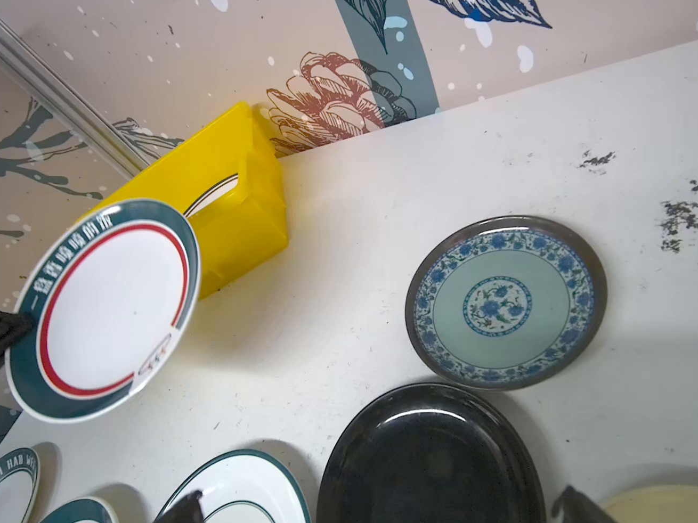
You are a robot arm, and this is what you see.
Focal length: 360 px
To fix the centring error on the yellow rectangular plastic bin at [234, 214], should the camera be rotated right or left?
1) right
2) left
2
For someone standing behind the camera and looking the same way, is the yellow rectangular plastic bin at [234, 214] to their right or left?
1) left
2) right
1
